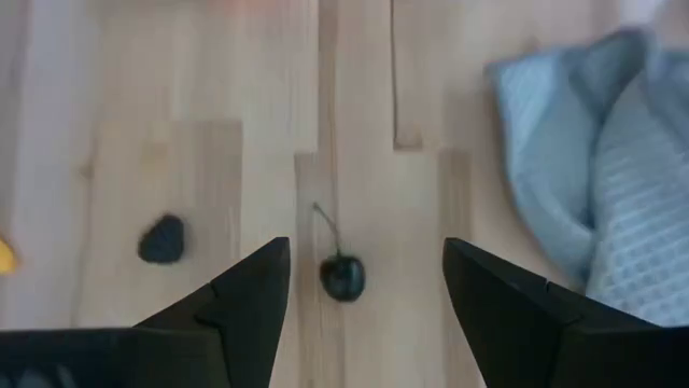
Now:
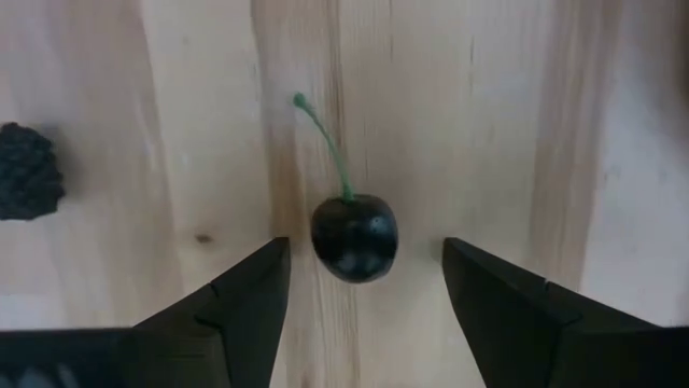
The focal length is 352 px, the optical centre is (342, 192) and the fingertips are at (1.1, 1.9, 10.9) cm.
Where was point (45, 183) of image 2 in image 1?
[175, 245]
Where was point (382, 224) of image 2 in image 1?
[359, 269]
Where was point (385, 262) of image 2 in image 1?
[361, 290]
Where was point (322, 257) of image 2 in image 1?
[323, 285]
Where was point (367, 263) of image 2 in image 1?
[350, 290]
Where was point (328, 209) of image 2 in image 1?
[328, 259]
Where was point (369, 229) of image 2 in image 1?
[352, 270]
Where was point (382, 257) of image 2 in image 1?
[359, 287]
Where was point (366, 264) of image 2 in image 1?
[350, 290]
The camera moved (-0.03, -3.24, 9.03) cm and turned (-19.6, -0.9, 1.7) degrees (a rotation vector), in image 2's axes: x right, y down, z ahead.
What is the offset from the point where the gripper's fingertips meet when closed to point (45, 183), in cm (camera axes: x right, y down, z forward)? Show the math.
Same point in image 1: (175, 245)
Lens distortion: small
Without the rotation = (175, 245) rotated by (19.6, 0.9, -1.7) degrees = (181, 128)
Parallax in x = 181 - 45 = 136 px
Pixels from centre = 181 - 342 = -161 px
Depth = (focal length * move right - pixels from centre * move ahead) / parallax = (352 * (-0.03) - (-161) * 9.03) / 136 = (-10.56 - (-1453.83)) / 136 = 1443.27 / 136 = 10.6 cm
Right of the camera: about -9.1 cm
Down from the camera: about -0.3 cm
From the fingertips = (right, down, depth) - fingertips = (-9.1, -0.3, 10.6) - (1.1, 1.9, 10.9) = (-10.2, -2.2, -0.3) cm
Would closing now pinch that exact spot? no
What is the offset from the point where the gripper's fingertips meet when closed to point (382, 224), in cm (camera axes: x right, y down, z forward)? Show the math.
Same point in image 1: (359, 269)
Lens distortion: small
Without the rotation = (359, 269) rotated by (19.6, 0.9, -1.7) degrees = (365, 147)
Parallax in y = 147 - 224 = -77 px
Pixels from centre = 147 - 192 = -45 px
Depth = (focal length * move down - pixels from centre * move ahead) / parallax = (352 * (-3.24) - (-45) * 9.03) / (-77) = (-1140.48 - (-406.35)) / (-77) = -734.13 / (-77) = 9.5 cm
Right of the camera = (x - centre x) * depth / focal length = (382 - 342) * 9.5 / 352 = 1.1 cm
Down from the camera = (y - centre y) * depth / focal length = (224 - 192) * 9.5 / 352 = 0.9 cm
From the fingertips = (right, down, depth) - fingertips = (1.1, 0.9, 9.5) - (1.1, 1.9, 10.9) = (0.0, -1.0, -1.4) cm
Would closing now pinch that exact spot? maybe
